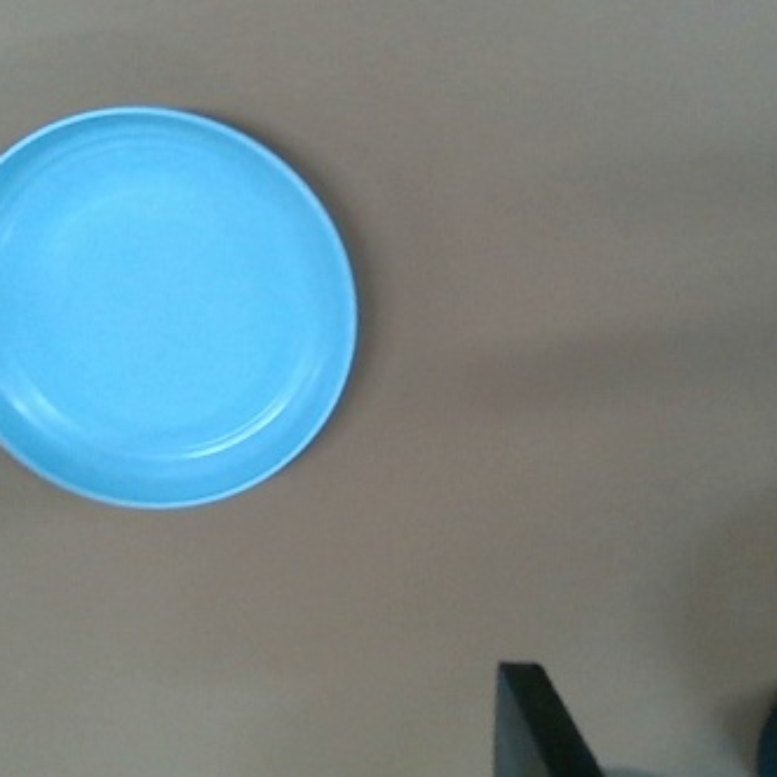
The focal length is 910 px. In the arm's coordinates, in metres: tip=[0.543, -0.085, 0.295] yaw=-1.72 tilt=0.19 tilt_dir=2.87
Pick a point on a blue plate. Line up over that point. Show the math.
Blue plate: pixel (146, 315)
Spot straight below the gripper: (281, 297)
Offset right in the image: about -0.066 m
Offset up in the image: about -0.010 m
Image right, in the arm's axes = (cos(yaw), sin(yaw)) = (cos(-1.72), sin(-1.72)) = (-0.149, -0.989)
Image up, in the arm's axes = (-sin(yaw), cos(yaw)) = (0.989, -0.149)
Move = offset right * image right + offset up * image up = -0.066 * (-0.149, -0.989) + (-0.010) * (0.989, -0.149) = (0.000, 0.067) m
New position = tip + move = (0.543, -0.085) + (0.000, 0.067) = (0.543, -0.018) m
Distance to move = sqrt(0.000^2 + 0.067^2) = 0.067 m
Already lined up (within 0.02 m)? 0.067 >= 0.02, so no
